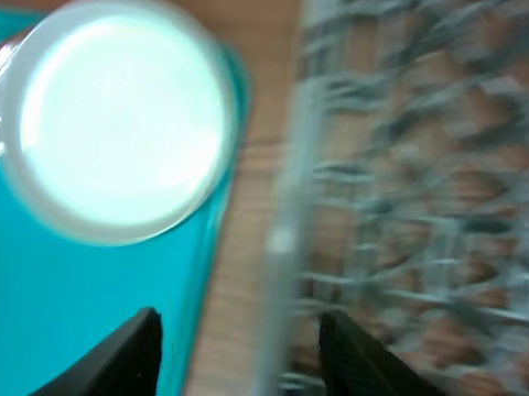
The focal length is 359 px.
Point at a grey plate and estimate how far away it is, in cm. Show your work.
Location: (116, 132)
Edges: (1, 123), (235, 123)
Apparent size = 235 − 1 = 234 px
Real size ≈ 18.5 cm
Depth = focal length × real size / apparent size = 359 × 18.5 / 234 = 28.4 cm
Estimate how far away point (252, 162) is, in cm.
28.1
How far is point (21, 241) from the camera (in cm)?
31.4
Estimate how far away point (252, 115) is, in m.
0.282
